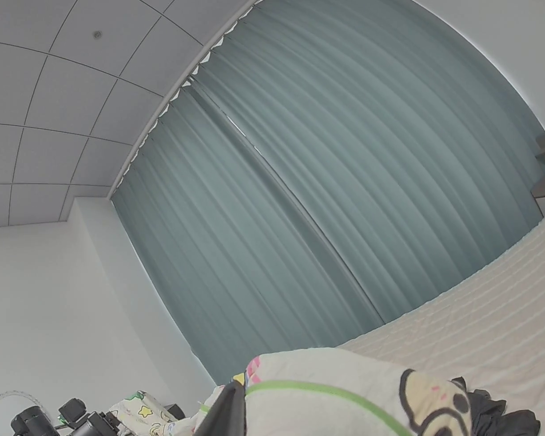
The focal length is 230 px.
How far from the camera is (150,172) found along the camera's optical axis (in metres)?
2.142

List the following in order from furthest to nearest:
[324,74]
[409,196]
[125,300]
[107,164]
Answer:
[107,164]
[125,300]
[324,74]
[409,196]

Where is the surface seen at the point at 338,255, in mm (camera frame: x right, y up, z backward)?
(428, -228, -1452)

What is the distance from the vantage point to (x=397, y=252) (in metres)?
1.339

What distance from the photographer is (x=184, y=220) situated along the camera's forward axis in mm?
1959

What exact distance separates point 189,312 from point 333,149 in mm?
1813

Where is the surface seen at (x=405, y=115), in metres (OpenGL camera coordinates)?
(0.827, 0.656, -1.325)

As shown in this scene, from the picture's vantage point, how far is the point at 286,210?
63.03 inches

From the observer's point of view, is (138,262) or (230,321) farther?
(138,262)

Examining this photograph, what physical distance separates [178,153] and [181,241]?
2.647 feet

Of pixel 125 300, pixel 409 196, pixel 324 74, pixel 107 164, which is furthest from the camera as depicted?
pixel 107 164

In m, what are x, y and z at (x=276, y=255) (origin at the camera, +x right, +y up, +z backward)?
(0.031, -0.265, -1.631)

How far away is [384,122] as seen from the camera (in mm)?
1374

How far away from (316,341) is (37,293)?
2.528 m

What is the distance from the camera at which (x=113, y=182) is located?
2333 mm

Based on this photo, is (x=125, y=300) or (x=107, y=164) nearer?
(x=125, y=300)

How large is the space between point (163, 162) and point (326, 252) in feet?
5.557

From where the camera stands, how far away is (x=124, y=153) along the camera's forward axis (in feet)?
7.076

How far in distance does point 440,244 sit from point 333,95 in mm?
1156

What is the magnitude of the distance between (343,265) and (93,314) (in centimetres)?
229.9

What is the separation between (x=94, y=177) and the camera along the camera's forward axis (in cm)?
207.2

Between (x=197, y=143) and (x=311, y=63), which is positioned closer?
(x=311, y=63)

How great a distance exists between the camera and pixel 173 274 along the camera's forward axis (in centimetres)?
200.9
